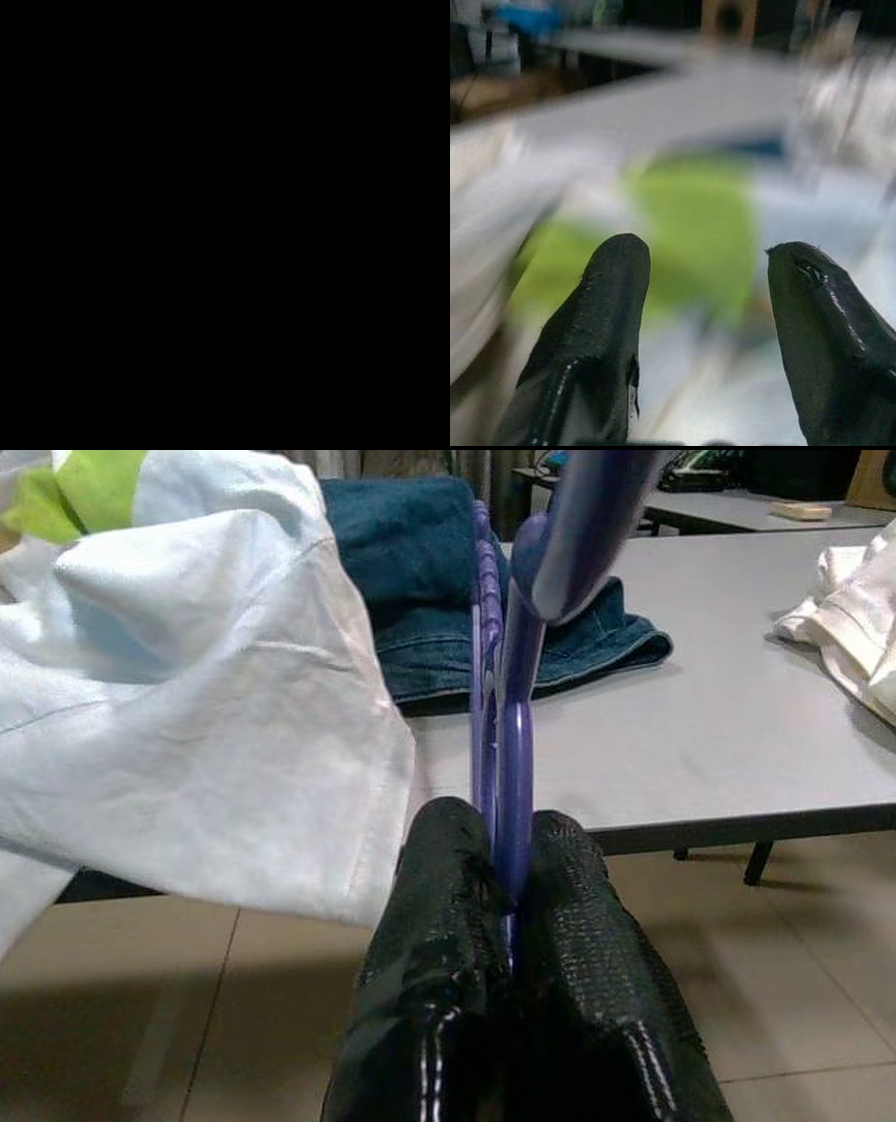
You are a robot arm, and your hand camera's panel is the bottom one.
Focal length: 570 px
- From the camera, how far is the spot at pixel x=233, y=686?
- about 0.202 meters
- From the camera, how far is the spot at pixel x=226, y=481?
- about 0.217 meters
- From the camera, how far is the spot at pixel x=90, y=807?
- about 0.202 meters
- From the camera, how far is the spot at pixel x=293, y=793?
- about 0.223 meters
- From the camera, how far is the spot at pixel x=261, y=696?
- about 0.207 meters
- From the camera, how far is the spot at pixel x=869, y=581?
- about 0.391 meters
